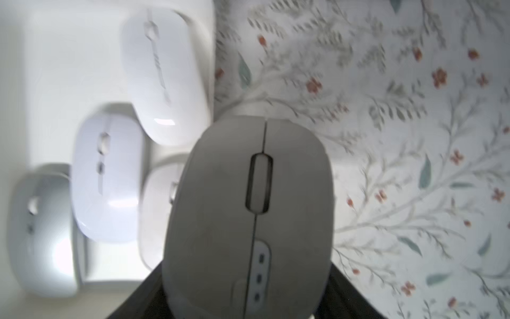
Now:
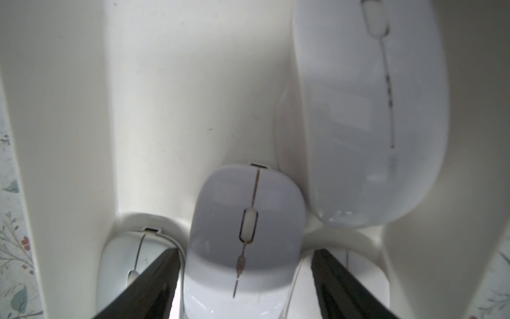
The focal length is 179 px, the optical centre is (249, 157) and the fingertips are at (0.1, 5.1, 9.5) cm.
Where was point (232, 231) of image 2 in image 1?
[93, 145]
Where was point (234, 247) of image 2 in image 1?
[96, 156]
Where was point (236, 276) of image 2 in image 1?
[98, 173]
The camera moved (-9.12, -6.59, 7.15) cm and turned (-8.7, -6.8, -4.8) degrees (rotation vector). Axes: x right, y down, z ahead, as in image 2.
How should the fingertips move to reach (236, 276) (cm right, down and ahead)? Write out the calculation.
In image 1: (98, 173)
Lens distortion: small
Corrected for the turn = (98, 173) rotated by (8.7, 6.8, 4.8) degrees = (131, 135)
Parallax in y = 135 - 276 = -141 px
Pixels from centre = 135 - 157 = -22 px
Depth = (focal length * move down - pixels from centre * move ahead) / parallax = (179 * (-6.59) - (-22) * 7.15) / (-141) = (-1179.61 - (-157.3)) / (-141) = -1022.31 / (-141) = 7.3 cm
Right of the camera ≈ -0.5 cm
Down from the camera ≈ 4.5 cm
From the fingertips = (right, down, depth) - fingertips = (-0.5, 4.5, 7.3) - (0.1, 5.1, 9.5) = (-0.6, -0.6, -2.2) cm
Is that point where the fingertips would close? maybe
